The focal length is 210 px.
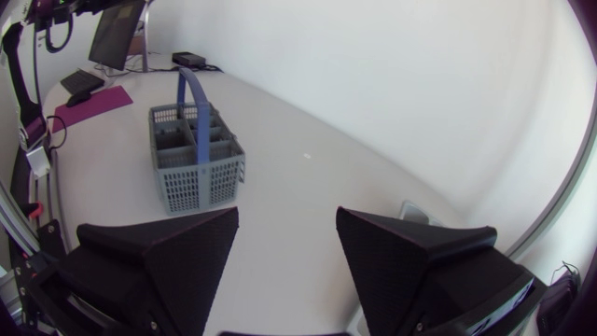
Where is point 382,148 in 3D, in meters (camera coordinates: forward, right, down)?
(0.746, 0.349, -0.032)

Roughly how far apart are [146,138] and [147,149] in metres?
0.05

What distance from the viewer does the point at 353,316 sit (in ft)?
0.78

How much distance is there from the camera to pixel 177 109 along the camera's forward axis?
1.370 ft

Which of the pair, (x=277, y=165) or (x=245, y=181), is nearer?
(x=245, y=181)

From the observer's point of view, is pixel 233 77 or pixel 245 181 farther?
pixel 233 77

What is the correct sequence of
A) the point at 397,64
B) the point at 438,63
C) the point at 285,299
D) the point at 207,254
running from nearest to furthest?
the point at 207,254 → the point at 285,299 → the point at 438,63 → the point at 397,64

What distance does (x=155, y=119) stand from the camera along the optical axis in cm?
40.2

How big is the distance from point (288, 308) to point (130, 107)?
75.5 cm

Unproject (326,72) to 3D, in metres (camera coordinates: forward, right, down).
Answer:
(0.770, 0.143, -0.330)

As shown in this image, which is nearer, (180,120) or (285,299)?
(285,299)

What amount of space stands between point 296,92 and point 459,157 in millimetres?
706

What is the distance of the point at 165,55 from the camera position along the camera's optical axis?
120.6cm

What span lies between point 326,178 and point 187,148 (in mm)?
351

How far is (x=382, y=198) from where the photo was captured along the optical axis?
53.8 cm

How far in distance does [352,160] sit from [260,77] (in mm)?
597

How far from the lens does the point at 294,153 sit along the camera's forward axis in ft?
1.98

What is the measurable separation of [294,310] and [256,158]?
14.64 inches

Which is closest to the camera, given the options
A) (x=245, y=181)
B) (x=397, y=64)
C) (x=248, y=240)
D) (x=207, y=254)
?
(x=207, y=254)

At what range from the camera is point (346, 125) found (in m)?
0.80

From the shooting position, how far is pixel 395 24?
1.811ft

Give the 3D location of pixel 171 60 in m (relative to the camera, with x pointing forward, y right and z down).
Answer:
(1.121, -0.775, -0.633)

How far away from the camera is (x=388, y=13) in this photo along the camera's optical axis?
0.55m
